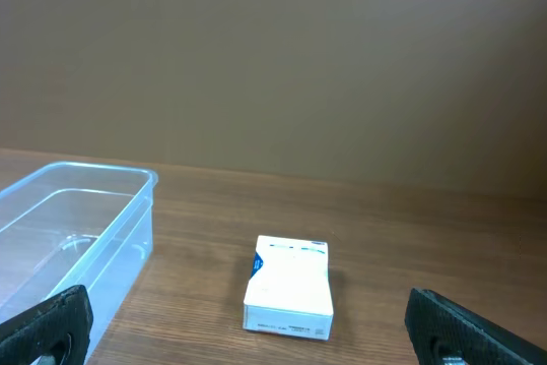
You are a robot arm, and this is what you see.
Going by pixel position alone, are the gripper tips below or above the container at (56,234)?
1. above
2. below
2
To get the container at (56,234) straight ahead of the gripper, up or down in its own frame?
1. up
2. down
2
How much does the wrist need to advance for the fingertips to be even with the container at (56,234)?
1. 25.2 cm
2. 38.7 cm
1
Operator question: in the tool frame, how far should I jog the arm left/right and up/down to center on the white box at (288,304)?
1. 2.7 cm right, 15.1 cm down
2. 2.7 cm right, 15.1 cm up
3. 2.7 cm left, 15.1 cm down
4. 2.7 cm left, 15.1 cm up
1
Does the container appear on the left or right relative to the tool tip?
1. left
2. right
1
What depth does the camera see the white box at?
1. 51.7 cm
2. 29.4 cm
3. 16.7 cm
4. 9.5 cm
2
